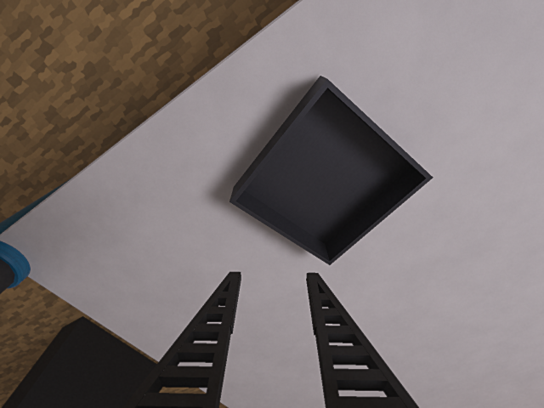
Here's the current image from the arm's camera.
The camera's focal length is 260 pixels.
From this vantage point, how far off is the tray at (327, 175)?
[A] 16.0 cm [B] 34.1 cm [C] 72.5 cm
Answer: B
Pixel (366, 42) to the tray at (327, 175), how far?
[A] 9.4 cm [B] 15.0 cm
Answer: B
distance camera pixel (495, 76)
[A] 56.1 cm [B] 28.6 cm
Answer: B
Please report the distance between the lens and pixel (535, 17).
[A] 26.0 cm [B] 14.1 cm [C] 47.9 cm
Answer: A
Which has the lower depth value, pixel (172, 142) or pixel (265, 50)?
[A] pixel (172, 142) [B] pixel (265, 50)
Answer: B
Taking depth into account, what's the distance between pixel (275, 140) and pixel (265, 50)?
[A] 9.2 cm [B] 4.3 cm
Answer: A
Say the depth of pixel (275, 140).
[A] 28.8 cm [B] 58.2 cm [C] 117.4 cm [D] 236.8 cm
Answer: A
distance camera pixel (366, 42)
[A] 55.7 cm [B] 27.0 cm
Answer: B
